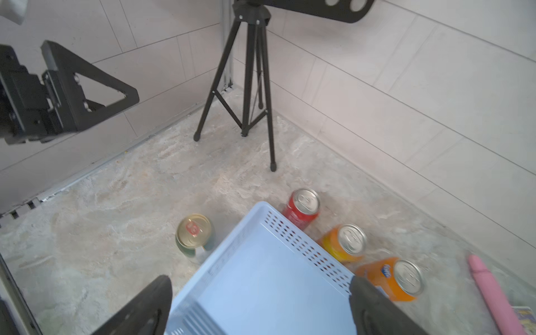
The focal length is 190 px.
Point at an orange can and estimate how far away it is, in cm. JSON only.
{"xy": [343, 241], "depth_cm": 33.0}
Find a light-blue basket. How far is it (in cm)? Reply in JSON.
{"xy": [270, 284], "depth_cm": 38.4}
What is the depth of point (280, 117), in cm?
64.8
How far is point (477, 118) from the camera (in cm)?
35.9
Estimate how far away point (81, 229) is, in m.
0.40
